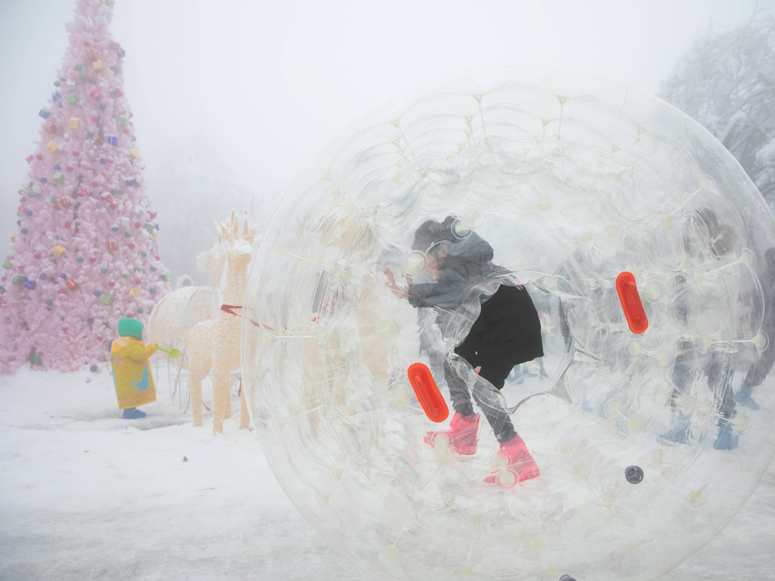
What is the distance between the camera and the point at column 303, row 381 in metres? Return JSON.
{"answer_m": 2.43}

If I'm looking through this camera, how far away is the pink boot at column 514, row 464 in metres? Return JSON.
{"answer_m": 2.27}

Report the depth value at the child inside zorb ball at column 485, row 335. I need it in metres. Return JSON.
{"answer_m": 2.60}

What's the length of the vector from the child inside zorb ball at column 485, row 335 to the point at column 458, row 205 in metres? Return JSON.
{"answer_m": 0.64}

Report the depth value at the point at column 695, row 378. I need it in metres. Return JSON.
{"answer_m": 2.31}

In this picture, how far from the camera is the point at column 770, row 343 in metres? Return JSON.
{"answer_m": 2.30}

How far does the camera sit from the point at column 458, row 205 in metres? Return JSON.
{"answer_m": 2.39}

